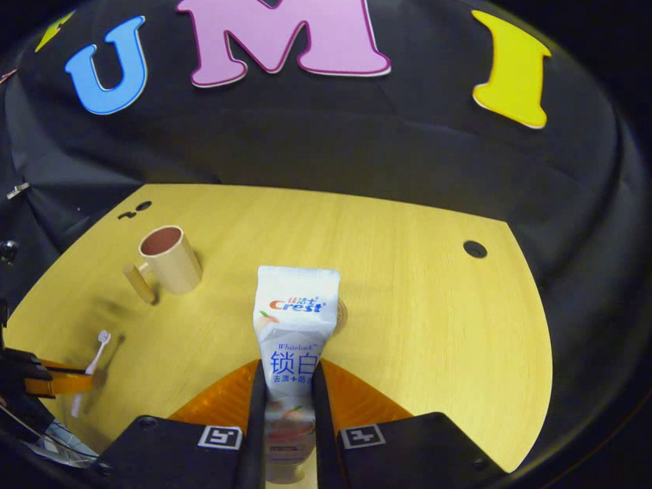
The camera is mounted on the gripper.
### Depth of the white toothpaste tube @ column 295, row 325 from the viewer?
Its depth is about 109 mm.

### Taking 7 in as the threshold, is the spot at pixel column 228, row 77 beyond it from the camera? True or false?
true

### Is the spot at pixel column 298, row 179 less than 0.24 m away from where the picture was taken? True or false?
false

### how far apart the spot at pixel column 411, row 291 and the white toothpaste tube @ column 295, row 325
Around 316 mm.

